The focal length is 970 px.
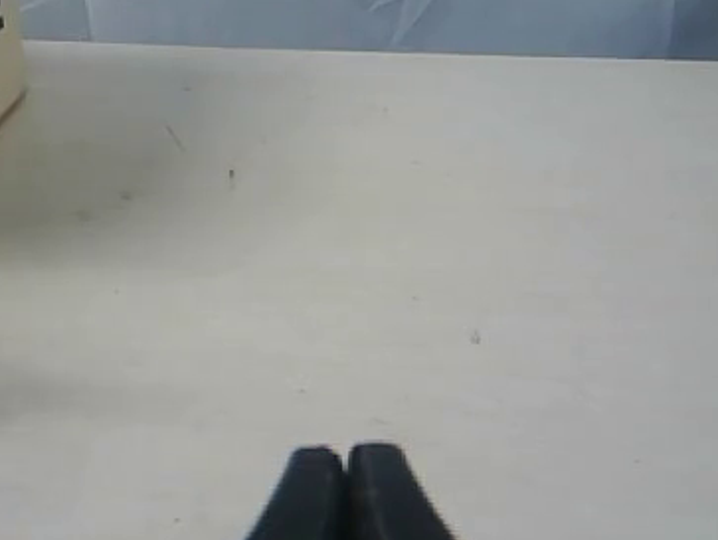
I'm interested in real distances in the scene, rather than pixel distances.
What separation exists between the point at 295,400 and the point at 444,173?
0.195 metres

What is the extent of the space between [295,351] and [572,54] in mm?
448

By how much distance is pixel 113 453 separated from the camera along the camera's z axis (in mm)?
356

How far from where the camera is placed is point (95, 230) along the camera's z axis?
0.477 meters

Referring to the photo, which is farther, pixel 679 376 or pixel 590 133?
pixel 590 133

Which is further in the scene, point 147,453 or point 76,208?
point 76,208

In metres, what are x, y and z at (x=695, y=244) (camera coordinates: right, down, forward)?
(0.162, -0.012, 0.473)

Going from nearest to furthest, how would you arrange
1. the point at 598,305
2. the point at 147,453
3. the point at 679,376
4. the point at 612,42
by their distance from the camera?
the point at 147,453 → the point at 679,376 → the point at 598,305 → the point at 612,42

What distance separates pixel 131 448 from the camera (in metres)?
0.359

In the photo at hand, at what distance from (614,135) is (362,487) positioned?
1.629ft

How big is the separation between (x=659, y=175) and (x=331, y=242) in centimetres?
18.8

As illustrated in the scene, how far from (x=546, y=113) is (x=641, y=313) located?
196 millimetres

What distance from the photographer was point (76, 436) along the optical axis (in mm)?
363

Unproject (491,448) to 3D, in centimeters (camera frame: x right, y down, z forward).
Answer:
(4.9, 6.6, 36.1)

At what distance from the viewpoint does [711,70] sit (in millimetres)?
641

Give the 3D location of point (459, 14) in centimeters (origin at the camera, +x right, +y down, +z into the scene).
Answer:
(7.8, -19.8, 75.7)

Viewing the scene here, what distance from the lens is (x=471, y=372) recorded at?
395mm

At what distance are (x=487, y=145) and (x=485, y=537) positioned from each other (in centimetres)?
27.8

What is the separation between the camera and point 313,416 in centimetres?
37.3

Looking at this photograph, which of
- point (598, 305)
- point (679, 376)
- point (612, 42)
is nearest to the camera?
point (679, 376)

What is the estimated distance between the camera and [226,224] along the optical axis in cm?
48.4

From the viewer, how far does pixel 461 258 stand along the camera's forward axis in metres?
0.461

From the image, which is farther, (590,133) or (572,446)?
(590,133)
